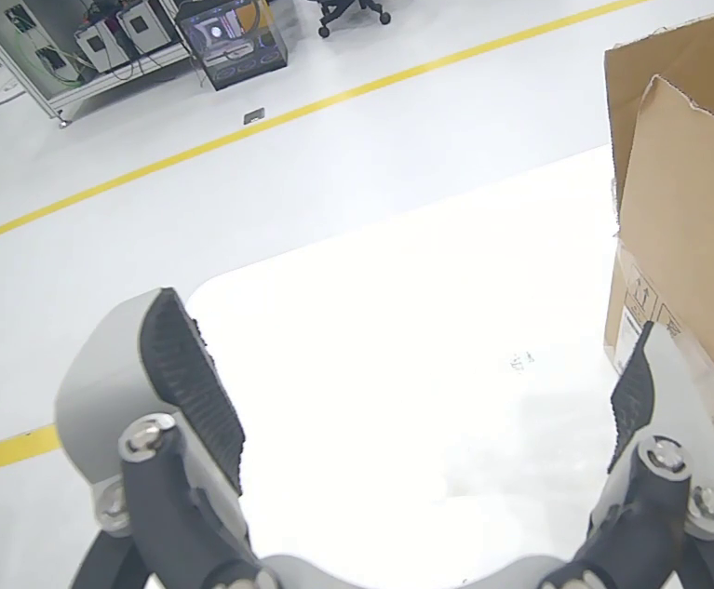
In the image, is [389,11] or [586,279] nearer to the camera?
[586,279]

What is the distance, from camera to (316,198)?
70.95 inches

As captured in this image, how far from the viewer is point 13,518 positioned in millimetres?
1325

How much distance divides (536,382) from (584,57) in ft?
6.58

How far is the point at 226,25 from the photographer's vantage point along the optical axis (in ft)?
8.54

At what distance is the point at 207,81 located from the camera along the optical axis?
9.613 ft

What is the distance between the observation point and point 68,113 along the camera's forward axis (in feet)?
11.09

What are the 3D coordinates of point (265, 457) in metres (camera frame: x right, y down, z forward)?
(-0.096, 0.172, 0.479)

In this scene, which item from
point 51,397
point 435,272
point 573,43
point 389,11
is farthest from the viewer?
point 389,11

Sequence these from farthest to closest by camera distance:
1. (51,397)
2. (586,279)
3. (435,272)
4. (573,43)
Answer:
(573,43)
(51,397)
(435,272)
(586,279)

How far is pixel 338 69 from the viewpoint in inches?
97.50

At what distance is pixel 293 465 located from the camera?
461 mm

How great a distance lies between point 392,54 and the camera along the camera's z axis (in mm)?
2399

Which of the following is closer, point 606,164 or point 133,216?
point 606,164

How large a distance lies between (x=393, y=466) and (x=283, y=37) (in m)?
3.25

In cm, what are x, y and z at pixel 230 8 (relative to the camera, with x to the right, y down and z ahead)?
(-71.1, -160.1, 256.6)

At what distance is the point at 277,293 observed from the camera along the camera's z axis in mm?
621

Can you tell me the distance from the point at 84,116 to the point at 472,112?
2.76m

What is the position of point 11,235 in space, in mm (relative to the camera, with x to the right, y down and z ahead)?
(-1783, -303, 2454)

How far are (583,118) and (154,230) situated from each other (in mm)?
1828

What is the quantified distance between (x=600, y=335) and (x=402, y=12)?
114.41 inches

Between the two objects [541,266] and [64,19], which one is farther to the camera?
[64,19]

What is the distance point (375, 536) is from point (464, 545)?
80 millimetres
